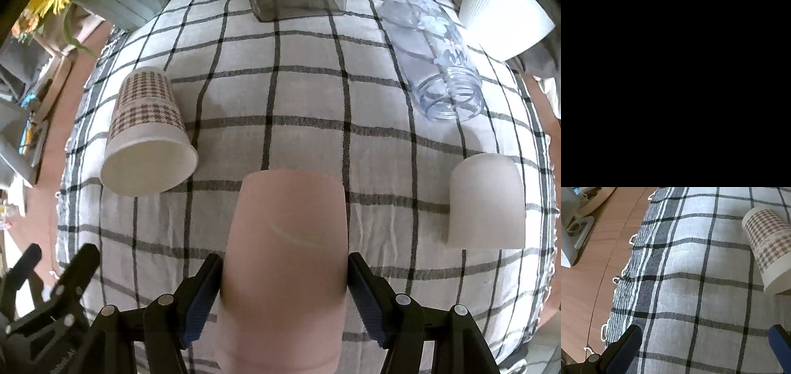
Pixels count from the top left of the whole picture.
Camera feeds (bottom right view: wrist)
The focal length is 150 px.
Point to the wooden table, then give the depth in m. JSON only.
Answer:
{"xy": [589, 261], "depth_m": 0.285}

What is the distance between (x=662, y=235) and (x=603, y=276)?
0.125m

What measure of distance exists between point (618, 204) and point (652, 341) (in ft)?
1.028

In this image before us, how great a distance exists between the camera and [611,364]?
2.74 inches

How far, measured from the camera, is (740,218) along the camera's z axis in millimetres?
204

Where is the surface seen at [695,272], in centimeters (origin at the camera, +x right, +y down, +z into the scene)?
(2.5, -0.9, 19.7)

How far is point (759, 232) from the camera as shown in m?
0.138

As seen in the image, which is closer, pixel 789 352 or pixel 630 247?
pixel 789 352

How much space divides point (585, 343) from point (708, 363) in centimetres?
21.3

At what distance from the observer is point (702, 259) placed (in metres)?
0.200

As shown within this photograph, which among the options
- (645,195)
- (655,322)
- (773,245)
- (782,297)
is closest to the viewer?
(773,245)

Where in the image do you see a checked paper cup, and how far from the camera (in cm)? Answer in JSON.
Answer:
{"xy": [778, 249], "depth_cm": 11.5}

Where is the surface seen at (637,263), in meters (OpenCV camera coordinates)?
(-0.060, -0.026, 0.232)

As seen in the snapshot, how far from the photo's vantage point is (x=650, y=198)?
0.287 m

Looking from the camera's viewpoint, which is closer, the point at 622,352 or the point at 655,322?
the point at 622,352

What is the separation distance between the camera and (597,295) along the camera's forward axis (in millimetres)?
246

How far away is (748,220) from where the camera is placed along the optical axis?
0.155 meters

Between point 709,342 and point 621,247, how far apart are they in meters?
0.212

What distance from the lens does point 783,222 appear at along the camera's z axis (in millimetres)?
125
